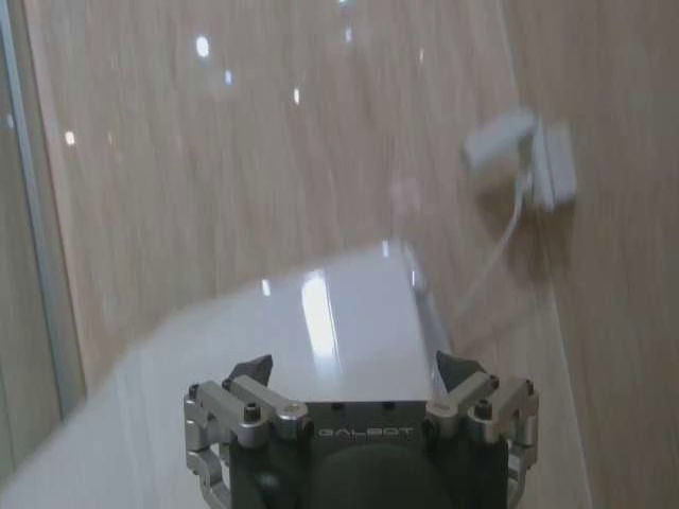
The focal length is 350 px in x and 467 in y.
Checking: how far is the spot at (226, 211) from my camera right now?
70.7cm.

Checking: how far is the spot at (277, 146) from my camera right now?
69.4cm.

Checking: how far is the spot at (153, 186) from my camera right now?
72.5cm.

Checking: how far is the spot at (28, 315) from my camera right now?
73.3cm.

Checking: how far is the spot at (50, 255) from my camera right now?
74.9cm.

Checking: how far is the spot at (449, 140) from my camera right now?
65.5cm.

